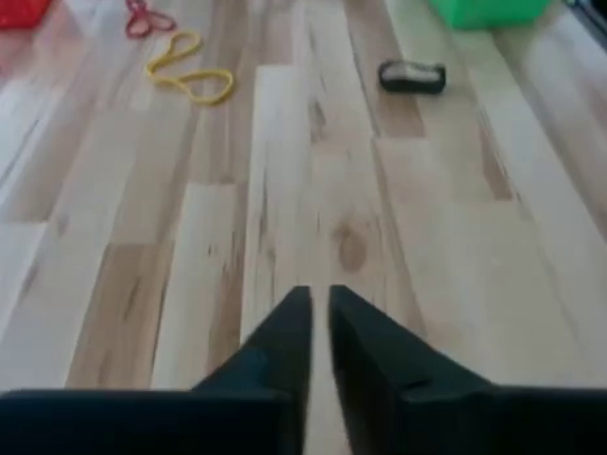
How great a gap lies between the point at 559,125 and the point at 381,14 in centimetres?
20.7

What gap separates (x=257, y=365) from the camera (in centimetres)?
6.4

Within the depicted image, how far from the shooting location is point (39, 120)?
332mm

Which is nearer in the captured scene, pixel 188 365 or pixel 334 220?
pixel 188 365

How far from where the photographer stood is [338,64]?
380 mm

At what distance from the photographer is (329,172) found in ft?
0.979

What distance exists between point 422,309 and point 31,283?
0.745 ft

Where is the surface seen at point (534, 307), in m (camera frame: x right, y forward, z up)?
(0.127, 0.237, -0.044)

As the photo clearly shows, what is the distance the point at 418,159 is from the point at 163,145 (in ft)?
0.616

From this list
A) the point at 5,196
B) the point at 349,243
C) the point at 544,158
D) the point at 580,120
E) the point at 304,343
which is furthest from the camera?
the point at 580,120

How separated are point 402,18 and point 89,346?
0.404 m

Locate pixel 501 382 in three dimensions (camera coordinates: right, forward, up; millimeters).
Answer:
(98, 211, -77)

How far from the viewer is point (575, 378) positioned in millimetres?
213

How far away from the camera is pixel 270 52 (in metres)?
0.392

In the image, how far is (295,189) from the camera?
28.9 cm

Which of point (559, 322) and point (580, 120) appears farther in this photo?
point (580, 120)

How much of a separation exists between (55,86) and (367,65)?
0.903 ft

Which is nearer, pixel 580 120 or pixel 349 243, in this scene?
pixel 349 243

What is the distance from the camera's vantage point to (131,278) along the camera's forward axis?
24.6 cm

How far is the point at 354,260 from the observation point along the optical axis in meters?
0.255

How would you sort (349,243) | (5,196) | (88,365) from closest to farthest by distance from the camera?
(88,365), (349,243), (5,196)

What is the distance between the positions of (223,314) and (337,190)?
114 millimetres

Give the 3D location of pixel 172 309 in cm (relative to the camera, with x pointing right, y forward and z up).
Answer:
(-7.3, 23.4, -4.6)
